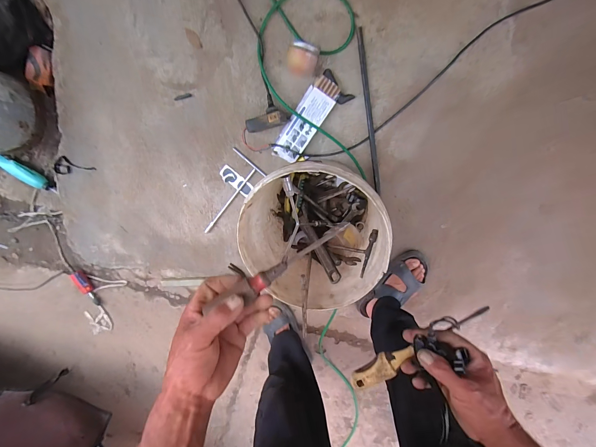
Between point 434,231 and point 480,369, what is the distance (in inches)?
24.83

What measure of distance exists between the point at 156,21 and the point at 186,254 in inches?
28.98

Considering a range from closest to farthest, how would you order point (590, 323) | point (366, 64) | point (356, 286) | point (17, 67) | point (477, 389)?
1. point (477, 389)
2. point (356, 286)
3. point (366, 64)
4. point (590, 323)
5. point (17, 67)

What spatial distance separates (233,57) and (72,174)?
2.280 feet

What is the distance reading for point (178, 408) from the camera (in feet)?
1.01

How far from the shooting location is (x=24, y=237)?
1215 mm

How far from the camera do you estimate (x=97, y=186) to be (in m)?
1.04

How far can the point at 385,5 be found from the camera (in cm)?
79.8

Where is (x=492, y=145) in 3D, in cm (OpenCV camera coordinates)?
(56.6, -22.6, 87.2)

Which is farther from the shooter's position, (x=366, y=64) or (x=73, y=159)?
(x=73, y=159)

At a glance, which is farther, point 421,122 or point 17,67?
point 17,67

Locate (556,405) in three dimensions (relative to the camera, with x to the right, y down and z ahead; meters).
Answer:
(0.954, 0.672, 1.109)

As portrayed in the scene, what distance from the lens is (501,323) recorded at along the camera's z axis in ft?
3.38

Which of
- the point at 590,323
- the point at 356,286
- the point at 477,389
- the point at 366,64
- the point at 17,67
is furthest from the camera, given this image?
the point at 17,67

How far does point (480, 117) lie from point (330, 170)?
1.845 feet

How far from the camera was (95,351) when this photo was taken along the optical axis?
1.21 metres

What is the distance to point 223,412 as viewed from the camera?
3.927ft

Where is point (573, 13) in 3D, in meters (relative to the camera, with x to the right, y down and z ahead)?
(0.702, -0.535, 0.767)

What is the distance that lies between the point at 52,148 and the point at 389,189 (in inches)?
49.28

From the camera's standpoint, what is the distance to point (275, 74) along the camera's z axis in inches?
34.63

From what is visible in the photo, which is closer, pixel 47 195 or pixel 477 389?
pixel 477 389

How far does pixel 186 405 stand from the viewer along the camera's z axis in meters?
0.31

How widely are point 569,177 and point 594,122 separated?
0.560ft
